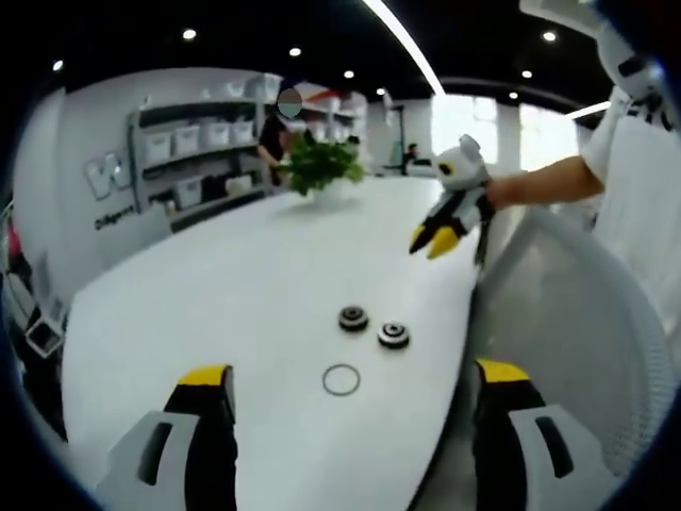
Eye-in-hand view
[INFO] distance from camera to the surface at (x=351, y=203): 3.3 ft.
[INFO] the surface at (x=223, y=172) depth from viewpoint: 8.0 ft.
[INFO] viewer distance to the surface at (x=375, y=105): 14.4 ft.
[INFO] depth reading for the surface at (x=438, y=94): 12.2 ft.
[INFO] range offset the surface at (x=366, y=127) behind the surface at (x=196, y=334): 13.6 ft.
